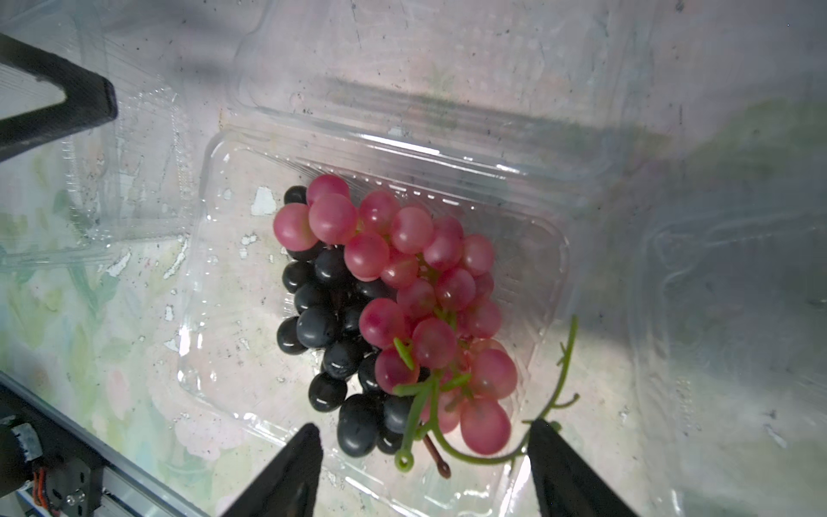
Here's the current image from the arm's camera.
Vertically, in the gripper's view, how far is the red grapes from the jaws' center line? In cm, please. Return JSON. Positive means down.
=> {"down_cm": -2.4}
sideways offset the red grapes vs gripper
In cm, please. Return JSON. Use signs: + is right.
=> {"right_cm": -0.6}
How far is the green stem displaced sideways from the gripper fingers? In cm, please. Return JSON. Use signs: + is right.
=> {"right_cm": 7.8}
I need the approach-axis distance from the fingertips to the green stem. In cm, please. Return JSON.
=> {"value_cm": 5.4}
